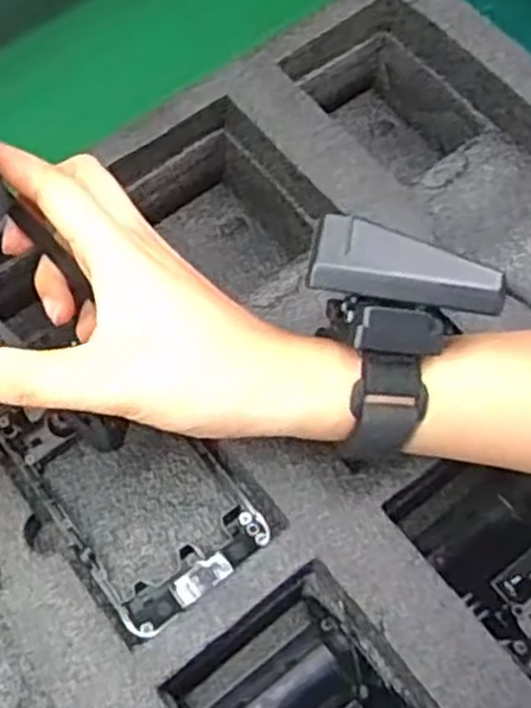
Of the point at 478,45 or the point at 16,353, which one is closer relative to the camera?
the point at 16,353

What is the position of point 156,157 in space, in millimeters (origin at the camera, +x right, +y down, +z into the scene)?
(-59, -103, 433)

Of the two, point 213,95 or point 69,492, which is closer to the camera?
point 69,492

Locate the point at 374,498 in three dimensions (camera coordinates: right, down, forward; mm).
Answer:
(43, 60, 355)

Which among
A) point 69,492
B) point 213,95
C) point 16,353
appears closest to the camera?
point 16,353

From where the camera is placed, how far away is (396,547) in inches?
13.68

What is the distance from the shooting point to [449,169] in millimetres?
455

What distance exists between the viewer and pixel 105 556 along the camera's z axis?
0.356m

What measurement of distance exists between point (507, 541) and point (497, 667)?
9.9 cm

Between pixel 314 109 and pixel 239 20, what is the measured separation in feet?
0.672

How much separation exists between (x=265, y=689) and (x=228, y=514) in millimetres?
86

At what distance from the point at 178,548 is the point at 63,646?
65 millimetres

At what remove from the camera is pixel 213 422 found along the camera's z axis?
12.25 inches

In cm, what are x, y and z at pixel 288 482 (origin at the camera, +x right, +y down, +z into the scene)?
(0.8, 5.4, 35.3)

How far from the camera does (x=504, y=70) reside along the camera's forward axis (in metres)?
0.447

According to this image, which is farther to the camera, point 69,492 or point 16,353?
point 69,492

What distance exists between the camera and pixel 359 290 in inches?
12.06

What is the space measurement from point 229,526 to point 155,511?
3.4cm

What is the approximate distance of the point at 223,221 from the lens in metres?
0.487

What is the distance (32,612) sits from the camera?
12.68 inches

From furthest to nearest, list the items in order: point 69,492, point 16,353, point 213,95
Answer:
point 213,95, point 69,492, point 16,353

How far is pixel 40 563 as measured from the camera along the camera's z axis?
330 mm

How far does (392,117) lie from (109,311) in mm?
283
